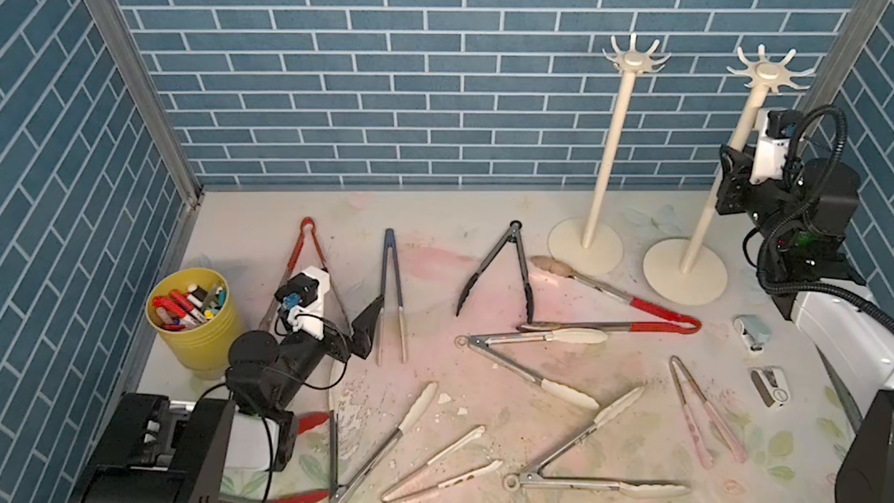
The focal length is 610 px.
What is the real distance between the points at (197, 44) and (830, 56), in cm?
107.1
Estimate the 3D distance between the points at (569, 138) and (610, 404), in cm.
52.5
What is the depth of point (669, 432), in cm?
91.6
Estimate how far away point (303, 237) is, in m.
1.14
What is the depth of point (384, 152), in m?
1.21
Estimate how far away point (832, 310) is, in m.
0.59
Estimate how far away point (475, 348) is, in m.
0.99
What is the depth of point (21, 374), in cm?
78.5
